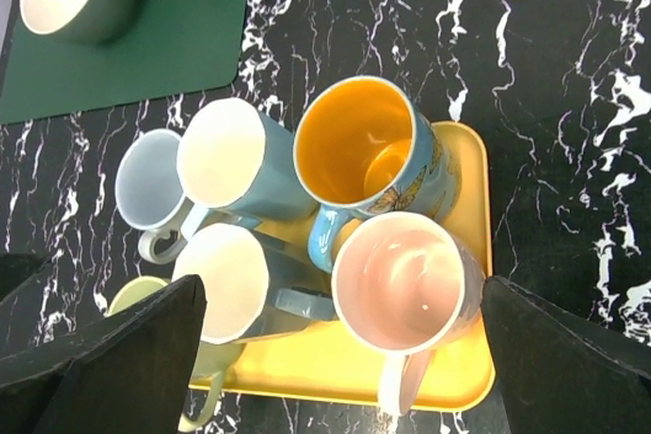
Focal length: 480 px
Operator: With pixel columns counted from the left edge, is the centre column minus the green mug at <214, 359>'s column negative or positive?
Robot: positive
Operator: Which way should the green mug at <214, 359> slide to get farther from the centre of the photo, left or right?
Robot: left
